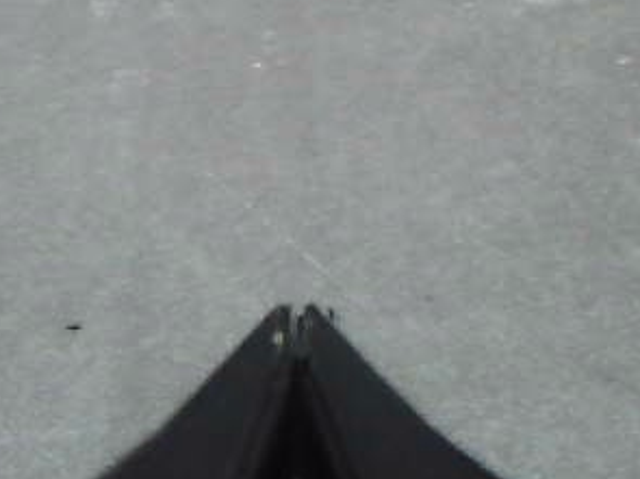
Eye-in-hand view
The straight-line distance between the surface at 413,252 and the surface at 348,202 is 1.2 in.
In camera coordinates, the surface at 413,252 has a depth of 11.7 in.
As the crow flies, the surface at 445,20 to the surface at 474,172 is 3.8 in.
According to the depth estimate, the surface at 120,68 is 14.7 in from the camera.
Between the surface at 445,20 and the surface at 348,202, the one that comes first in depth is the surface at 348,202.
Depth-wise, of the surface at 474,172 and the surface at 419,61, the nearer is the surface at 474,172.
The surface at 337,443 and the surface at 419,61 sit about 11.6 in from each other.
